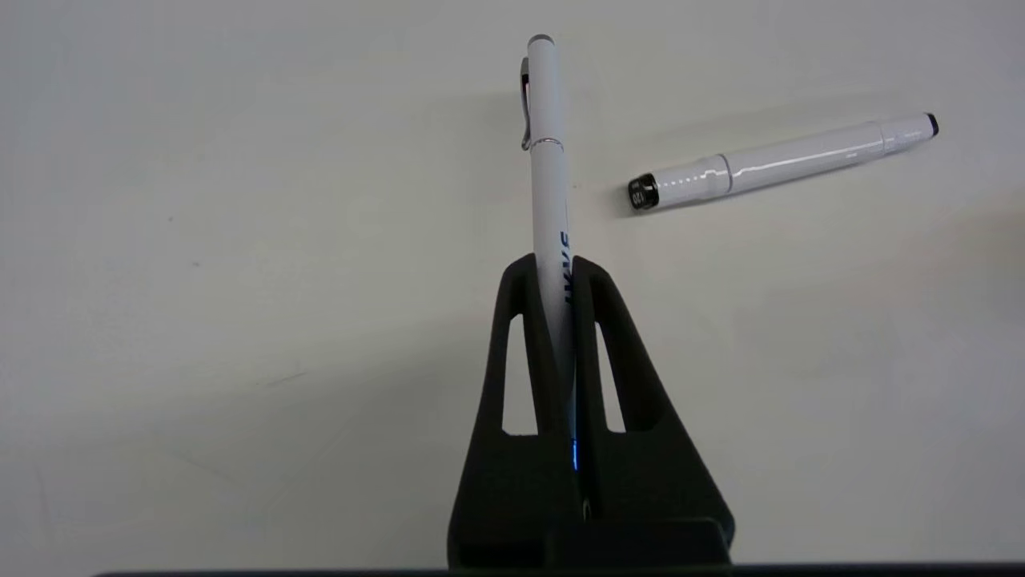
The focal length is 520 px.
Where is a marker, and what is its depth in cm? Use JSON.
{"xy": [741, 171], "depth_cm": 20.1}
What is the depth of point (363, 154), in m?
0.178
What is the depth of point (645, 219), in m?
0.203
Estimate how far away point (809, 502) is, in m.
0.209
